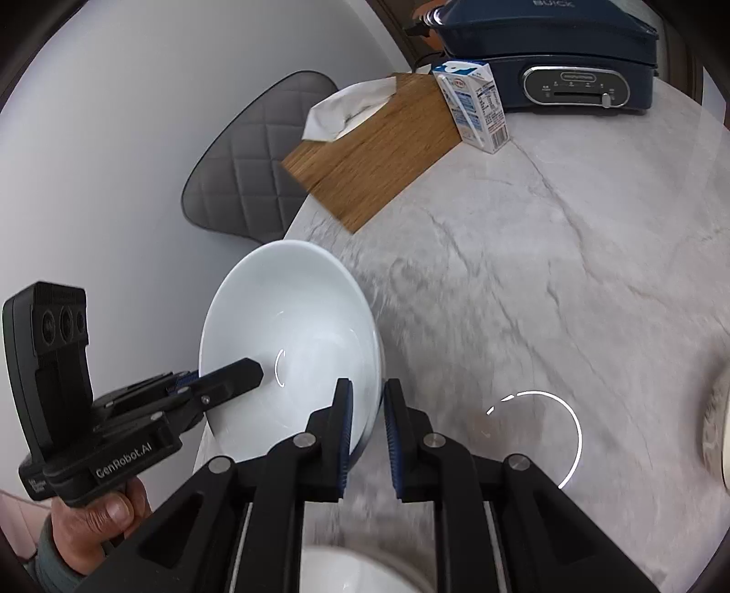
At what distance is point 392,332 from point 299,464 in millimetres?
187

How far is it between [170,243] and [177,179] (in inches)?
6.89

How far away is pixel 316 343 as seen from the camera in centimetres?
15.6

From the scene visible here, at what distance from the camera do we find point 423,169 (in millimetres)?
291

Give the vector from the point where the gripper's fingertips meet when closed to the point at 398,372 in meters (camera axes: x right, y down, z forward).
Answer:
(0.027, 0.011, 0.103)

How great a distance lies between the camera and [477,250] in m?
0.230

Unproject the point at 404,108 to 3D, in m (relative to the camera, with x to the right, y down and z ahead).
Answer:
(0.041, -0.216, 0.231)

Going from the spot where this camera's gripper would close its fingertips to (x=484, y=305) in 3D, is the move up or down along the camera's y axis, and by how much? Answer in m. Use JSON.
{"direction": "up", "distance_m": 0.045}

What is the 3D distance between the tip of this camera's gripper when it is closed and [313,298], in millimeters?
59

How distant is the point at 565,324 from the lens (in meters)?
0.173

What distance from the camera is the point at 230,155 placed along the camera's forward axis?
0.504 meters

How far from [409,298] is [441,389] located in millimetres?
87

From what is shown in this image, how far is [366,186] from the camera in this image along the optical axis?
0.278m

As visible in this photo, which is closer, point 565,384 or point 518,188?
point 565,384

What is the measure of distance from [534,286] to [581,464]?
144 mm

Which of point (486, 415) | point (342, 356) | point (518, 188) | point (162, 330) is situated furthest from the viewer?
point (162, 330)

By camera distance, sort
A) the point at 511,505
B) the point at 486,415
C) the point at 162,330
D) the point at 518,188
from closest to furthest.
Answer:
the point at 511,505
the point at 486,415
the point at 518,188
the point at 162,330

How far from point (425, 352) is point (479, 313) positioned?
55 millimetres

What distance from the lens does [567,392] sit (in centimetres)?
15.8

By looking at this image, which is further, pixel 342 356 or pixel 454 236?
pixel 454 236

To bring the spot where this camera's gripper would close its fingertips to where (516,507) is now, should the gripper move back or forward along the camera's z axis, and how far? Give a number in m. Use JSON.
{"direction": "back", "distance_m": 0.081}

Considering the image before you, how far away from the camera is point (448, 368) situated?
21.2 cm

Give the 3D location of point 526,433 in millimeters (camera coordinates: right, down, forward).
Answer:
(116, 84, 164)

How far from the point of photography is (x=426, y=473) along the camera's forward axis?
6.7 centimetres

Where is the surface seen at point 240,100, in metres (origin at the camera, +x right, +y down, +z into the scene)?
(-0.380, -0.659, 0.602)

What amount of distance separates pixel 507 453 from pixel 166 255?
81.3 cm

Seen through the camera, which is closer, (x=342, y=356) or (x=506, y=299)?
(x=342, y=356)
